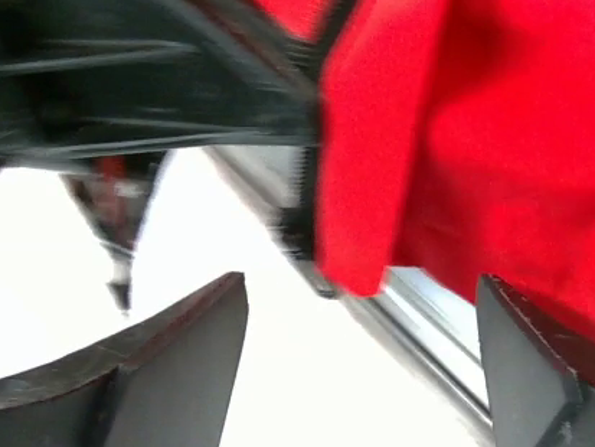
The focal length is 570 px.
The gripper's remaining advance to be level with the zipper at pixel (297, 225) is 1.8cm.
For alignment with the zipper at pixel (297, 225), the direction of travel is left.
